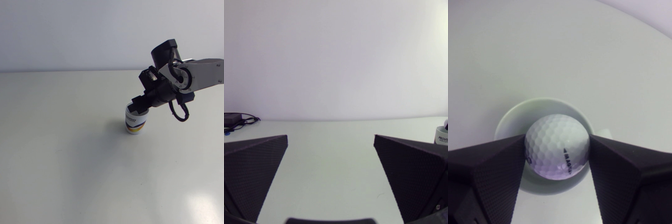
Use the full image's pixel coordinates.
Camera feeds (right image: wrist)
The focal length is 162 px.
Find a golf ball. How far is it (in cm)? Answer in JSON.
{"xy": [555, 148], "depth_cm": 11.2}
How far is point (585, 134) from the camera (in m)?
0.12
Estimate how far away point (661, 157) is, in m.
0.06
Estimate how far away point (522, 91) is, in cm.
25.7
